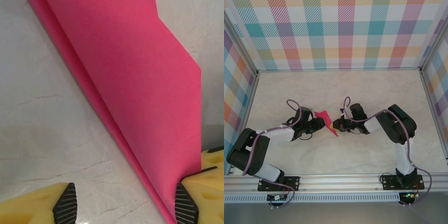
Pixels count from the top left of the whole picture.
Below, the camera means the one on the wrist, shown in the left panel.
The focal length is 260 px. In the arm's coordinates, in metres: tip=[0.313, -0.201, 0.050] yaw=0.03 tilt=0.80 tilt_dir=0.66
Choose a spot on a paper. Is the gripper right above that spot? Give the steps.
Paper: at (127, 58)
Where the gripper would land: (78, 174)
Offset right in the image ≈ 0.014 m
Offset up in the image ≈ 0.053 m
Image right, in the arm's axes = (cos(yaw), sin(yaw)) = (cos(0.03), sin(0.03)) = (1.000, 0.030)
Image up, in the arm's axes = (-sin(yaw), cos(yaw)) = (-0.030, 1.000)
Move = offset right × image right + offset up × image up = 0.014 × (1.000, 0.030) + 0.053 × (-0.030, 1.000) = (0.012, 0.053) m
Goal = tip + move = (0.313, -0.201) + (0.012, 0.053) = (0.325, -0.148) m
Distance to move = √(0.012² + 0.053²) = 0.054 m
Lined up (within 0.02 m)? 0.054 ≥ 0.02, so no
